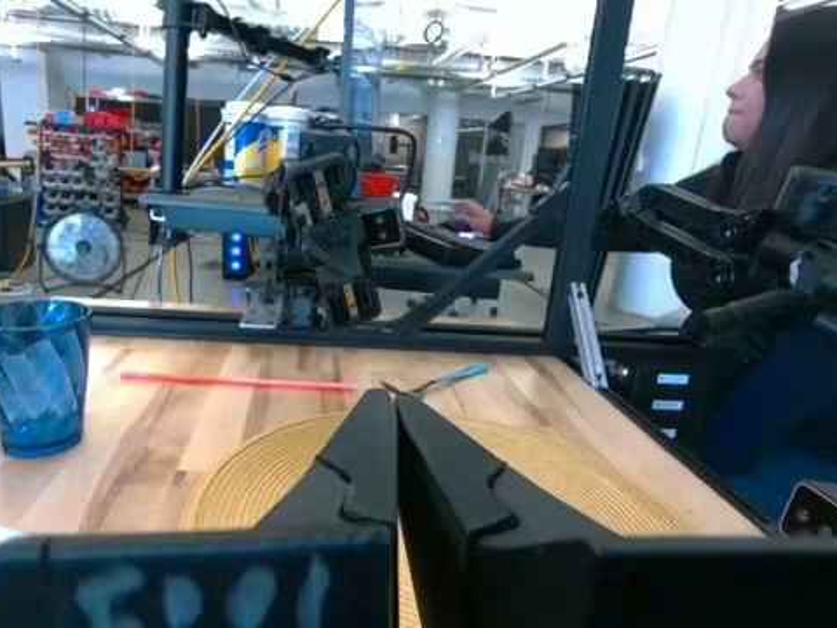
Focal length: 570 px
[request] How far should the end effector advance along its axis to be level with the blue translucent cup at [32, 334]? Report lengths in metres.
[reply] 0.250 metres
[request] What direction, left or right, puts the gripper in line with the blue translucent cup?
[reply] Left
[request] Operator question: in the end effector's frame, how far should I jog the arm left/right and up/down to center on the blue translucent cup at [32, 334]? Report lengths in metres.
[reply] 0.221 metres left, 0.081 metres down
